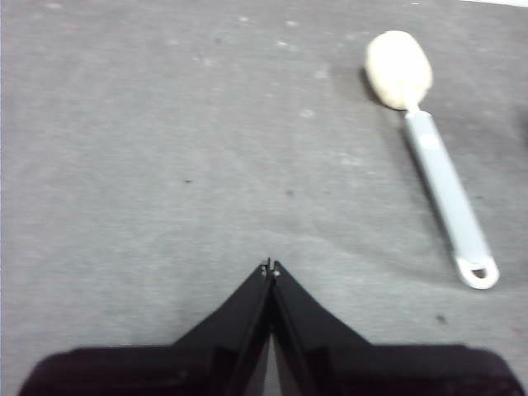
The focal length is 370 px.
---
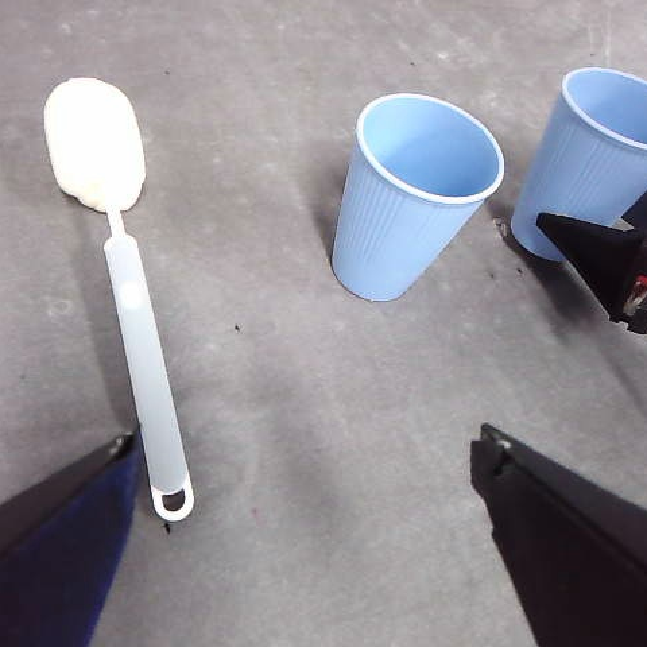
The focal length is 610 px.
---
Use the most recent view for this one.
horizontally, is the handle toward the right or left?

left

